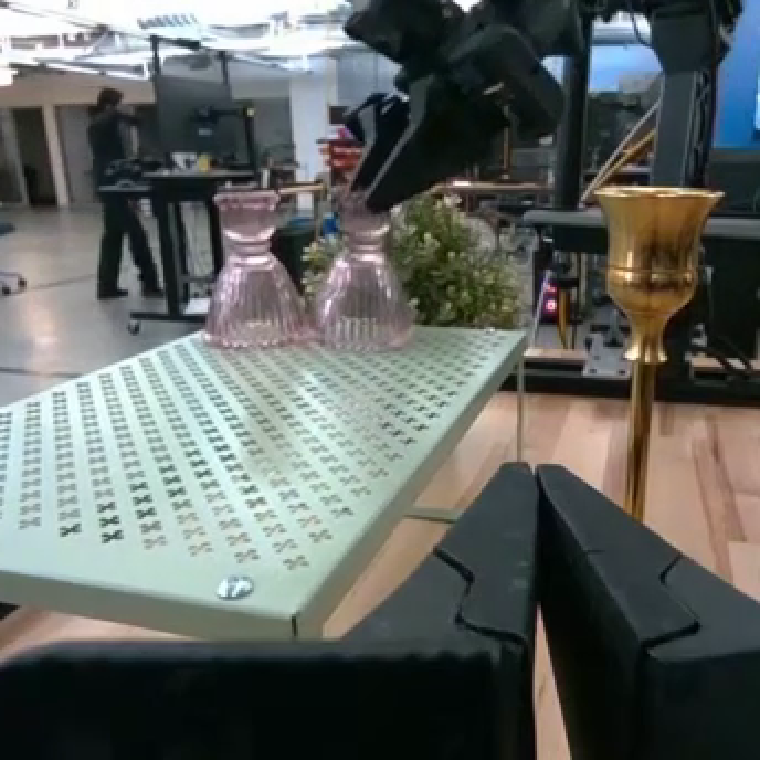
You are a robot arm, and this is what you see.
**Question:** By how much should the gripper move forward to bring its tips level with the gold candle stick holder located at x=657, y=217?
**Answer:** 8.3 centimetres

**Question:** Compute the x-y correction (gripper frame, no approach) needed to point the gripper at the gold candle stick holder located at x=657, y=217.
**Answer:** Right by 3.6 centimetres, up by 3.0 centimetres

